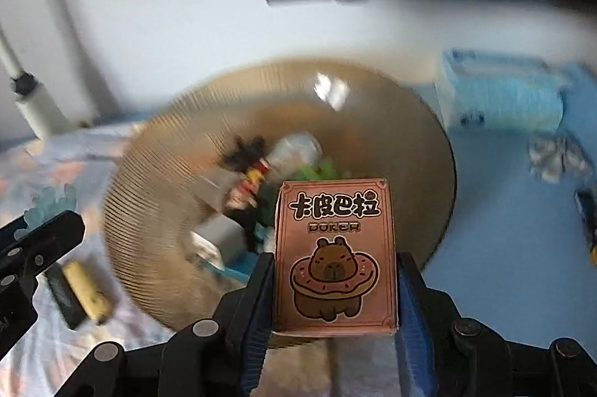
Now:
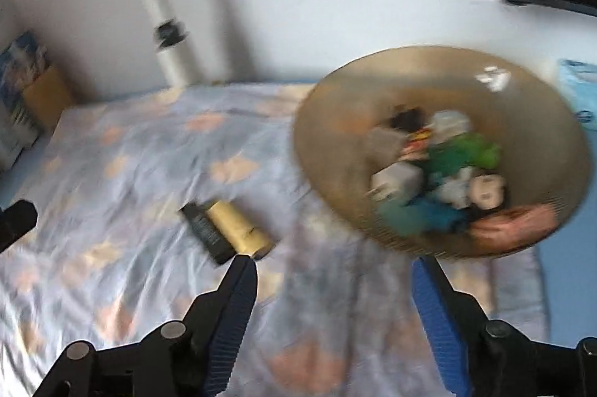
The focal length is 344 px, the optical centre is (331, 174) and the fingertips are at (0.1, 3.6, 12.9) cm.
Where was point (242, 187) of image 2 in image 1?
[92, 244]
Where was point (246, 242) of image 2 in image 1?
[91, 305]
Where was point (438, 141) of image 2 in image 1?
[275, 177]
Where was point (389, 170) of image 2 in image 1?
[205, 228]
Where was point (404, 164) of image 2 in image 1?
[223, 217]
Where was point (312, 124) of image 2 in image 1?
[144, 172]
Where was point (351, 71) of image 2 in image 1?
[181, 105]
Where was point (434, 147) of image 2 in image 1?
[269, 187]
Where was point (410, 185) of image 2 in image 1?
[227, 245]
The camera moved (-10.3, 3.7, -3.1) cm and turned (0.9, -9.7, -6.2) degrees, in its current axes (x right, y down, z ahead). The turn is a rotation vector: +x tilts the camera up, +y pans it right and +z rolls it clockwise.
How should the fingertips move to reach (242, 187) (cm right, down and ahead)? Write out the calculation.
Match in image 1: (92, 244)
Lens distortion: too large to triangulate
Estimated depth ≈ 34.4 cm
Right of the camera ≈ -9.1 cm
Down from the camera ≈ 1.3 cm
From the fingertips = (right, down, depth) − fingertips = (-9.1, 1.3, 34.4) − (0.1, 3.6, 12.9) = (-9.2, -2.3, 21.5) cm
If I closed now, would that point be between the fingertips? no
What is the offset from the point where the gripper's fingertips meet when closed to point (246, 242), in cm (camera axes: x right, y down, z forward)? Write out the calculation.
Match in image 1: (91, 305)
Lens distortion: too large to triangulate
Estimated depth ≈ 28.5 cm
Right of the camera ≈ -7.3 cm
Down from the camera ≈ 5.8 cm
From the fingertips = (right, down, depth) − fingertips = (-7.3, 5.8, 28.5) − (0.1, 3.6, 12.9) = (-7.4, 2.2, 15.6) cm
If I closed now, would that point be between the fingertips? no
